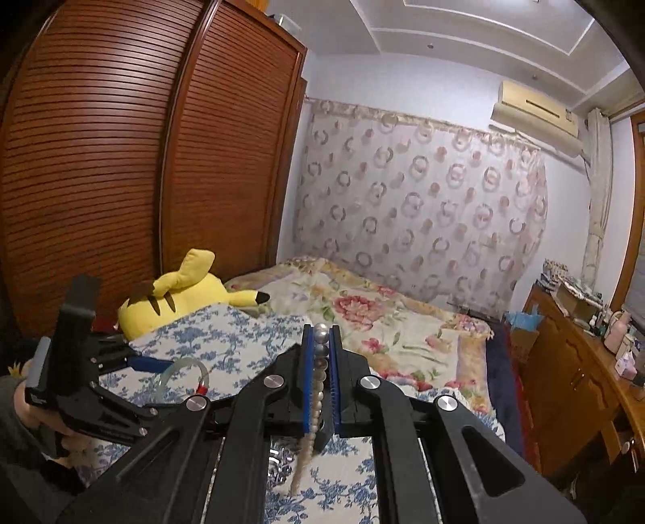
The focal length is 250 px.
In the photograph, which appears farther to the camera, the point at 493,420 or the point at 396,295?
the point at 396,295

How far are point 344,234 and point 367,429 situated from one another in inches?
89.31

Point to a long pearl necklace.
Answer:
[319, 387]

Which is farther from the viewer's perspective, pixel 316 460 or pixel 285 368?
pixel 316 460

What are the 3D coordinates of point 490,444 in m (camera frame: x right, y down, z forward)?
(0.046, 0.047, 0.043)

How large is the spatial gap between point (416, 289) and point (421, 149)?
4.042 ft

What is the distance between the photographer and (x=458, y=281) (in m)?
1.919

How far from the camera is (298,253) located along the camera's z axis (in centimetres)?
255.8

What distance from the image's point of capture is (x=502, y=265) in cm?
168.2

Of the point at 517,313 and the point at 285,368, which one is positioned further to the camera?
the point at 517,313

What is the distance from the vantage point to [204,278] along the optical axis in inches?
30.73

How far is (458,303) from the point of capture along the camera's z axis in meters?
1.959

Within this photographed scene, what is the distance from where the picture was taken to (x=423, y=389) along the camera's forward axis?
0.723m

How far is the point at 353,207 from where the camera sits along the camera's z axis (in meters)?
2.188

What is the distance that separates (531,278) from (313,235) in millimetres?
2142

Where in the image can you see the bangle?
[177,369]

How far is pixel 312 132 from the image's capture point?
7.078ft

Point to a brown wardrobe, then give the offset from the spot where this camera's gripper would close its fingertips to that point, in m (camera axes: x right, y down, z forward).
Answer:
(121, 161), offset (-0.688, -0.416, 0.454)

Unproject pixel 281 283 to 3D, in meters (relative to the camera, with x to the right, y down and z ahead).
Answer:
(-0.200, 0.062, 1.266)

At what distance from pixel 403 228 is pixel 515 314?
119.2cm
